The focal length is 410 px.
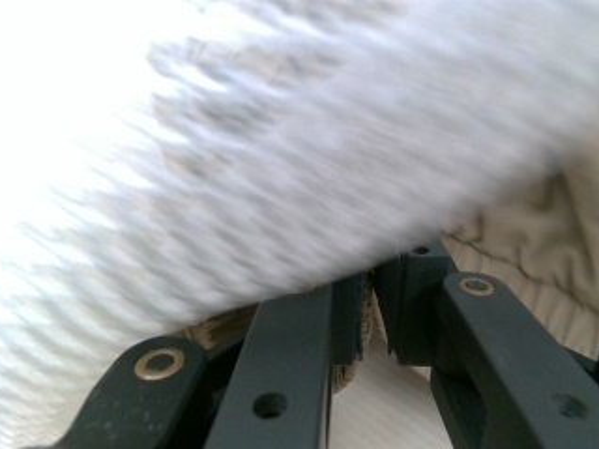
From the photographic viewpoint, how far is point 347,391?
0.163 meters

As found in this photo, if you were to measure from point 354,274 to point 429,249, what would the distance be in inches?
0.64

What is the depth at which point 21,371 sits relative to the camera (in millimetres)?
100

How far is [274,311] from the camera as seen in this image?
70 millimetres

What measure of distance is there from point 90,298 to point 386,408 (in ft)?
0.385

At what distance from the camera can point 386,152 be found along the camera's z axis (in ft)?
0.268

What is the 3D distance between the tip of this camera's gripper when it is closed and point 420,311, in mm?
36

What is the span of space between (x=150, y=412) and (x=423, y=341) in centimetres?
5.4

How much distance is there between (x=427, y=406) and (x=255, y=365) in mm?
128

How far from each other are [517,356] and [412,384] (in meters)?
0.121

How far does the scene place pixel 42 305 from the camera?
0.096 metres

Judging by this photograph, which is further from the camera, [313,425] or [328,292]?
[328,292]

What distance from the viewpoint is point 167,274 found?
92 mm

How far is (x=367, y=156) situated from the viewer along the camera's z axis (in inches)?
3.25

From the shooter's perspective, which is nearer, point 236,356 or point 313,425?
point 313,425

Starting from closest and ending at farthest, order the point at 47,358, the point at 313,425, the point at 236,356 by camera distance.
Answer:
the point at 313,425, the point at 236,356, the point at 47,358

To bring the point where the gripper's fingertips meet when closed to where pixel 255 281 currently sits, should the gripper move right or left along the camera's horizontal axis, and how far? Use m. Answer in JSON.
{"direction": "left", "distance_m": 0.025}

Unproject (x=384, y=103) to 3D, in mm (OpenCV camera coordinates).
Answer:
(17, -24, 79)

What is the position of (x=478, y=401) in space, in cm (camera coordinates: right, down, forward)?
(3.1, 3.0, 6.7)

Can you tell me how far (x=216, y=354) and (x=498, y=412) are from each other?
4.2 centimetres

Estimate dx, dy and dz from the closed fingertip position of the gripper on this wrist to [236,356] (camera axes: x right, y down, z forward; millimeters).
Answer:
(-26, 27, -37)

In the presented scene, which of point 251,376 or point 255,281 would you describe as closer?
point 251,376

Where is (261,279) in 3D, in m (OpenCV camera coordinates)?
(-0.008, 0.012, 0.088)

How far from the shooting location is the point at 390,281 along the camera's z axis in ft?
0.283

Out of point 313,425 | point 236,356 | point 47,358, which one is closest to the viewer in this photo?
point 313,425

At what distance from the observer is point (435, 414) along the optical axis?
15.6 cm
